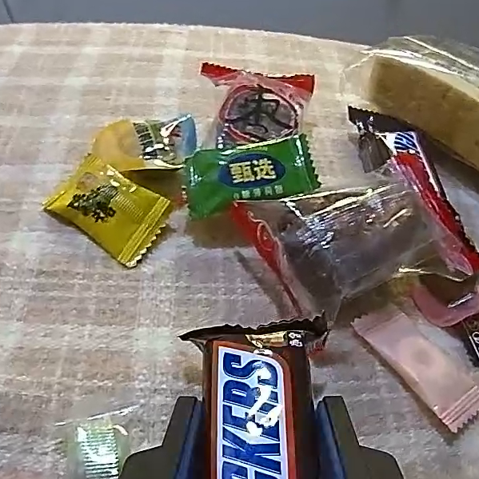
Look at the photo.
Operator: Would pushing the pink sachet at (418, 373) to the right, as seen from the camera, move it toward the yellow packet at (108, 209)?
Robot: no
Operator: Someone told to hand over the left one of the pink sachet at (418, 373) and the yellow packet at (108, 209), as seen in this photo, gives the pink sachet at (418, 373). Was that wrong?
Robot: yes
